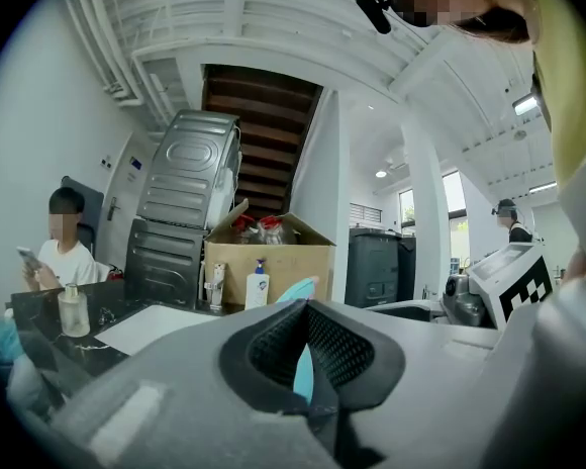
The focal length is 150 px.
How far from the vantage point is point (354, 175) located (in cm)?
600.5

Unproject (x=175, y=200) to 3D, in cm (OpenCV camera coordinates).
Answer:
(-69.6, -19.1, 77.1)

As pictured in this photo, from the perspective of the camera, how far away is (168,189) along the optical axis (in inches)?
29.89

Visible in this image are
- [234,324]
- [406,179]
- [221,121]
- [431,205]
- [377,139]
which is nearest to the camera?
[234,324]

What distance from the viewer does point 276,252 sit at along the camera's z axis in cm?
60.6

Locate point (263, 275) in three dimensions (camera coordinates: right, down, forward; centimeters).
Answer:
(-11.0, 15.1, 55.2)

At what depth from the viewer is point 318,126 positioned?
5.320ft

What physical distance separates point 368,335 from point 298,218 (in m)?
0.552

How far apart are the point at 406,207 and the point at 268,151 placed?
22.814ft

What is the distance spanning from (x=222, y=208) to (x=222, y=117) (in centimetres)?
65.9

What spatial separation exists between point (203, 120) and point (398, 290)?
216.8 cm

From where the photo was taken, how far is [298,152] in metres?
1.783

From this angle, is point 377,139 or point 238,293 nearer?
point 238,293

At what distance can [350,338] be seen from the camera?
0.222ft

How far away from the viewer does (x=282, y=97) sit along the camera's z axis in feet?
4.258

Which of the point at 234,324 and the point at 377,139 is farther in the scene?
the point at 377,139

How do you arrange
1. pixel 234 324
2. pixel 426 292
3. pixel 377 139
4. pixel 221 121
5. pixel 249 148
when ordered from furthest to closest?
pixel 377 139 > pixel 249 148 > pixel 221 121 > pixel 426 292 > pixel 234 324

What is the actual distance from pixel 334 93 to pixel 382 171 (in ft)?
18.647

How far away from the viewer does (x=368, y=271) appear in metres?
1.071

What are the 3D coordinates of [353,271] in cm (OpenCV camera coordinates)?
(46.3, 29.1, 111.9)

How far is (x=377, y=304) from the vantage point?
1035mm

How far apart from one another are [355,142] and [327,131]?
349.4 centimetres

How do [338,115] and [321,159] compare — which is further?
[321,159]
